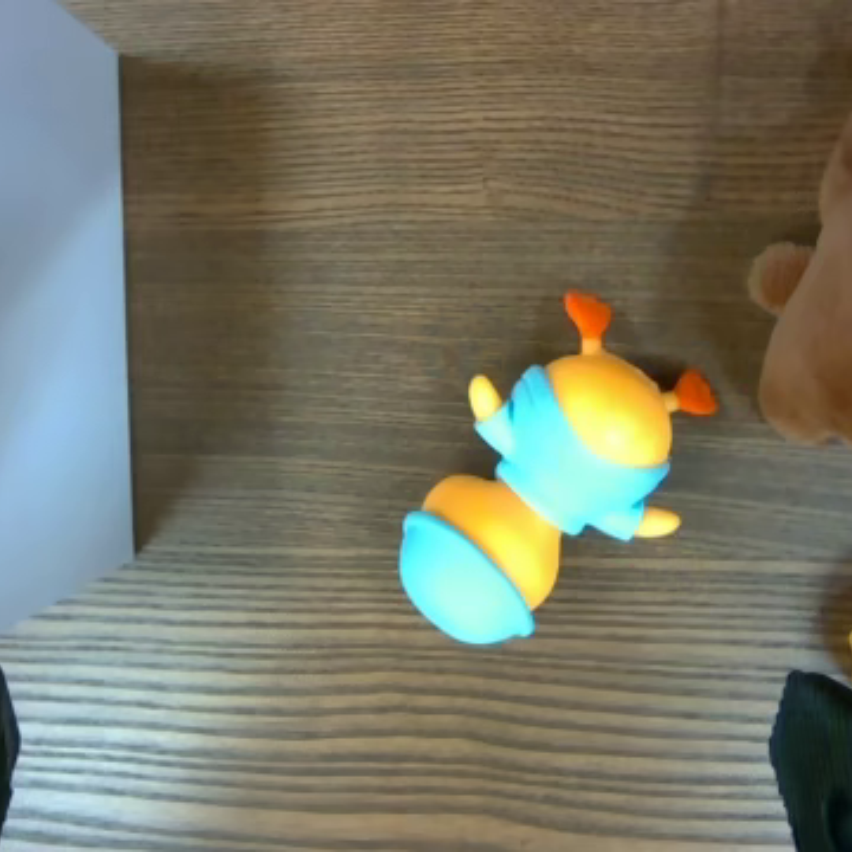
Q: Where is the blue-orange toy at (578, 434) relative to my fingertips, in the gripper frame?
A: right by 2.0 in, down by 1.0 in and forward by 5.3 in
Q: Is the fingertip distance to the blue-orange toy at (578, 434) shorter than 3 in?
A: no
